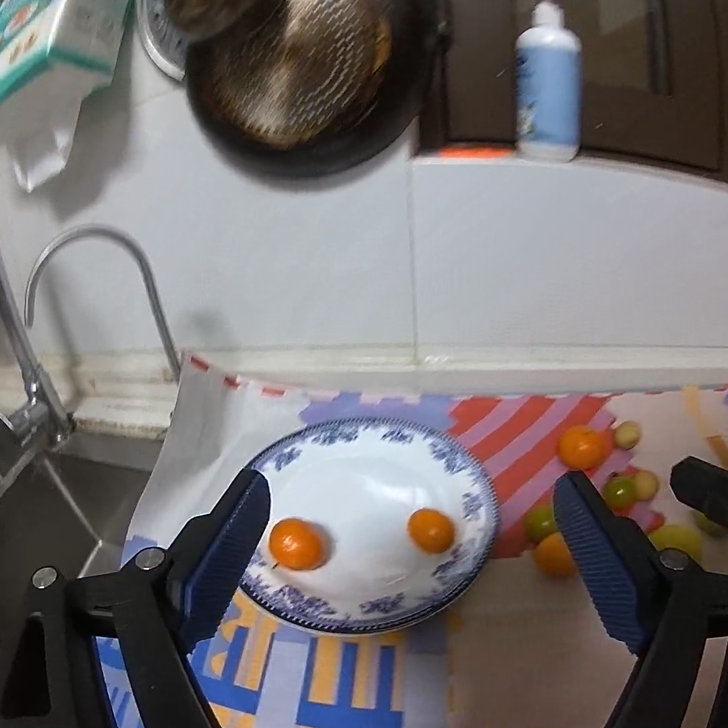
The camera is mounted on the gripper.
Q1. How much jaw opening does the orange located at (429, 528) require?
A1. 1.3 inches

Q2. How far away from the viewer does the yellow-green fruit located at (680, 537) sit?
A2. 8.7 inches

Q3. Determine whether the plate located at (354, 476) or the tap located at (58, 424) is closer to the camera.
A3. the plate

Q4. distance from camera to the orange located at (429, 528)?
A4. 10.7 inches

